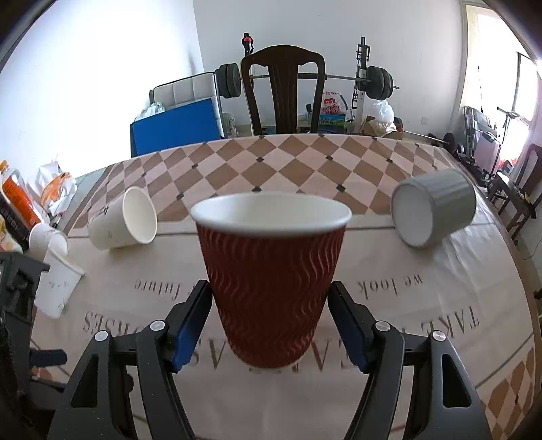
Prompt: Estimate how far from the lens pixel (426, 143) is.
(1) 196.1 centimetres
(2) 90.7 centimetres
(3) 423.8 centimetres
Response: (1) 196.1 centimetres

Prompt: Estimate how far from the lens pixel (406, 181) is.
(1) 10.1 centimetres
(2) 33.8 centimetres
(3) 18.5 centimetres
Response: (3) 18.5 centimetres

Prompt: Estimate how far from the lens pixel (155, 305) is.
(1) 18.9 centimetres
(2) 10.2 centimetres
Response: (1) 18.9 centimetres

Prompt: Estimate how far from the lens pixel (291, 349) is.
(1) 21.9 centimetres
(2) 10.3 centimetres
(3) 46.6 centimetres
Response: (2) 10.3 centimetres

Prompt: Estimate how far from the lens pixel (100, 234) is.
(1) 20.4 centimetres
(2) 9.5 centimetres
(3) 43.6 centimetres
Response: (1) 20.4 centimetres

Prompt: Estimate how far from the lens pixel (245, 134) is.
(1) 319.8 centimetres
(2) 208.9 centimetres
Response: (2) 208.9 centimetres

